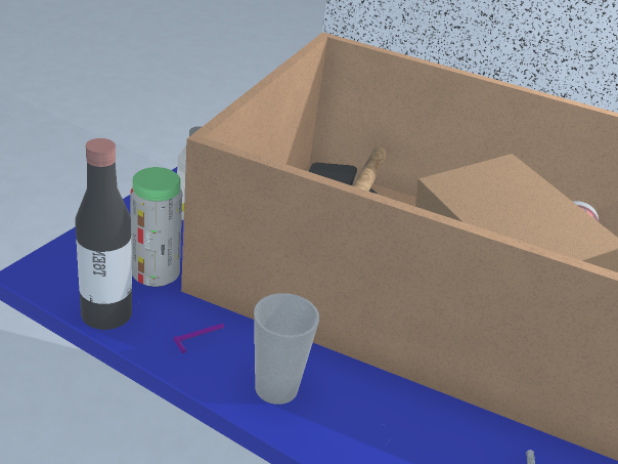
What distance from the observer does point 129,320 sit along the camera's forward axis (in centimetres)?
93.8

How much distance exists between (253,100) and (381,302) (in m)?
0.302

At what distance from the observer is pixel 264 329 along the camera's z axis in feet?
2.599

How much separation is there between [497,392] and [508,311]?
0.369ft

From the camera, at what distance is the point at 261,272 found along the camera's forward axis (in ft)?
3.024

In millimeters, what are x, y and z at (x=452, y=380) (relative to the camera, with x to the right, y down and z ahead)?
(163, 168, 888)

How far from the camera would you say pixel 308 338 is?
803 millimetres

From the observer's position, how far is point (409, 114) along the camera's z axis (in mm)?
1173

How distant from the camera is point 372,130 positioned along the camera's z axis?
1.211 meters

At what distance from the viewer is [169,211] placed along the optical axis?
3.041ft

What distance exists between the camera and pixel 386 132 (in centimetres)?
120.4

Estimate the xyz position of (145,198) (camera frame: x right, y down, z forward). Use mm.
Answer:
(-191, -39, 913)

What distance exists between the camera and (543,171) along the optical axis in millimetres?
1134

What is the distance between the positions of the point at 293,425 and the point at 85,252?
0.294 metres

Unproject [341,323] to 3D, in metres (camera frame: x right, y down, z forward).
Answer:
(0.037, 0.106, 0.911)
